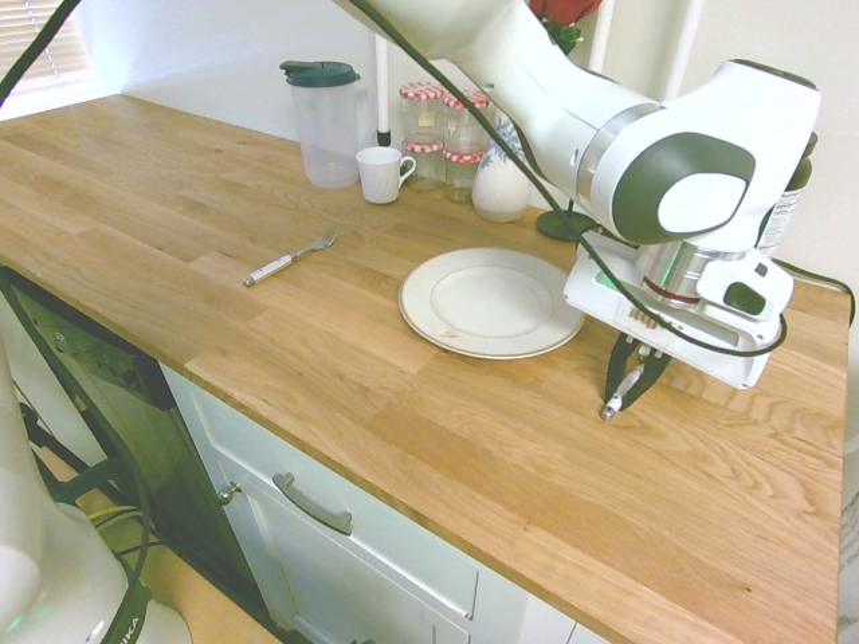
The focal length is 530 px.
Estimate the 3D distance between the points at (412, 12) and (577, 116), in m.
0.204
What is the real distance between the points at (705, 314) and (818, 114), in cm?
17.4
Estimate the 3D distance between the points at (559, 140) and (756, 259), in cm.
20.5
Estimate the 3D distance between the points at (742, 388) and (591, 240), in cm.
19.4
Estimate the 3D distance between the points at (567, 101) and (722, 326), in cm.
24.0
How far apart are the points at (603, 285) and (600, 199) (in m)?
0.164
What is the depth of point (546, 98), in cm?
42.3
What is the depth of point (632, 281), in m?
0.508
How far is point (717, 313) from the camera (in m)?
0.457
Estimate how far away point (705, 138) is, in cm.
35.2
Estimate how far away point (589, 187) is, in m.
0.391
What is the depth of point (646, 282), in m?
0.494
